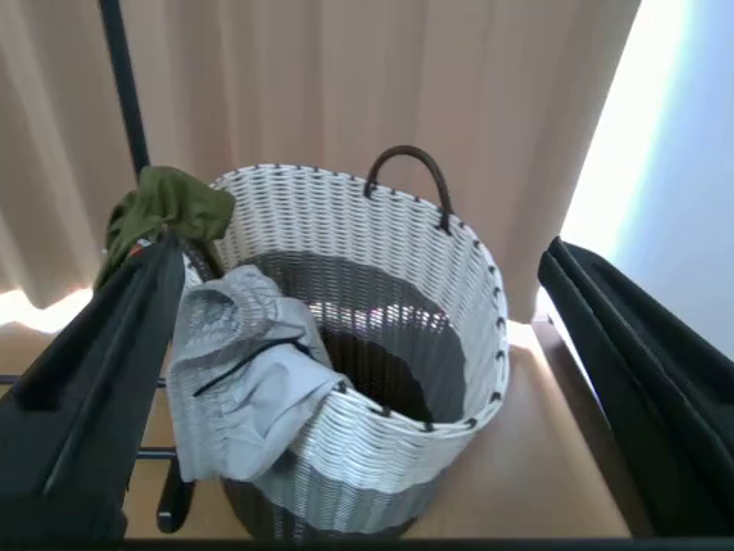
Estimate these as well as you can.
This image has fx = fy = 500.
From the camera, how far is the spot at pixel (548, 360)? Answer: 39.9 inches
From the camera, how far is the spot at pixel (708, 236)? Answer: 27.8 inches
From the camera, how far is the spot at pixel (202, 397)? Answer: 16.6 inches
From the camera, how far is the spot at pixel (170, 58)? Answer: 30.9 inches
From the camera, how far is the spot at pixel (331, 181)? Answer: 27.4 inches
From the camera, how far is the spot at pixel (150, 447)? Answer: 30.9 inches
